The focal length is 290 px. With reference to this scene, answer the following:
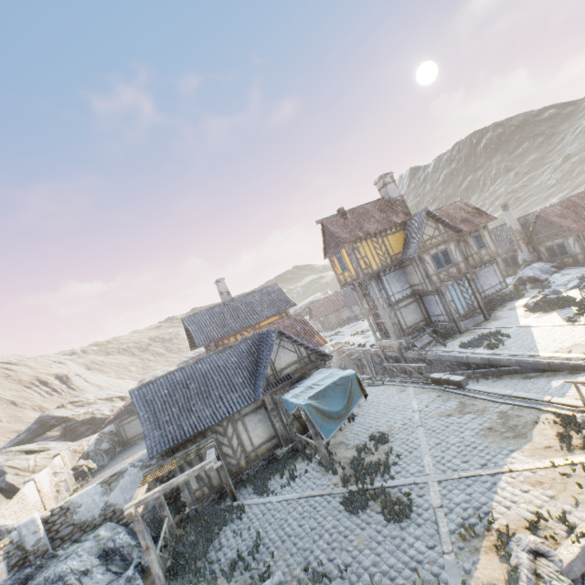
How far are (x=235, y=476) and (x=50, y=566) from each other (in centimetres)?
722

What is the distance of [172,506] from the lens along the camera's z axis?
14.8 meters

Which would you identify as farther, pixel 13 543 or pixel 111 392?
pixel 111 392

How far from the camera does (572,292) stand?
781 inches

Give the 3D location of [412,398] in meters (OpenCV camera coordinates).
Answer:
(6.43, 5.69, 15.64)

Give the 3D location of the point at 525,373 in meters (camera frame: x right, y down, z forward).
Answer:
(11.84, 4.12, 14.89)

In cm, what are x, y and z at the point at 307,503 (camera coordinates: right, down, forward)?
(58, 804, 1116)

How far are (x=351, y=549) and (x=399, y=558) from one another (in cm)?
147

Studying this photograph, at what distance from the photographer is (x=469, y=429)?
11.4 meters

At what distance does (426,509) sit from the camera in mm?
8719

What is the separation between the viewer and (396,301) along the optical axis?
2434cm

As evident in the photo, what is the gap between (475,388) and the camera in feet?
45.3

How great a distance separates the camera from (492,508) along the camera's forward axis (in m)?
7.89

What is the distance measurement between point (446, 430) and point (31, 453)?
36.2 metres

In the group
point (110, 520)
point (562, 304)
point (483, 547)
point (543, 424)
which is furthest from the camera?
point (562, 304)

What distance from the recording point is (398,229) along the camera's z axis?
24.8 meters

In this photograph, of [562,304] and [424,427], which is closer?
[424,427]

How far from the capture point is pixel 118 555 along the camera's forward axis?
1144 cm

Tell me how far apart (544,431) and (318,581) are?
849 cm

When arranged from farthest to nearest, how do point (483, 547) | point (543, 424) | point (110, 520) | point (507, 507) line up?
1. point (110, 520)
2. point (543, 424)
3. point (507, 507)
4. point (483, 547)

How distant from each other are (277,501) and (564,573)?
909 centimetres

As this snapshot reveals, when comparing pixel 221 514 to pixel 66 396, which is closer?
pixel 221 514

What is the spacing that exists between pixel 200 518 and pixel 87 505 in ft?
18.5
